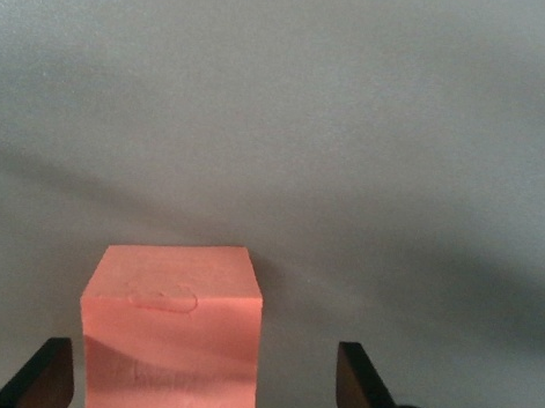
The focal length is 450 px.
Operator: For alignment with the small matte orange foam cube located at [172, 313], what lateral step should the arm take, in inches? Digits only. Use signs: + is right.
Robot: -0.3
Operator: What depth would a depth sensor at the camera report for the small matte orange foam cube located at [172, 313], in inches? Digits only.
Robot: 5.5
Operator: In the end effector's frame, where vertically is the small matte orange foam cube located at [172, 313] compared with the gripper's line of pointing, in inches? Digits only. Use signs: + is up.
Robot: +1.1
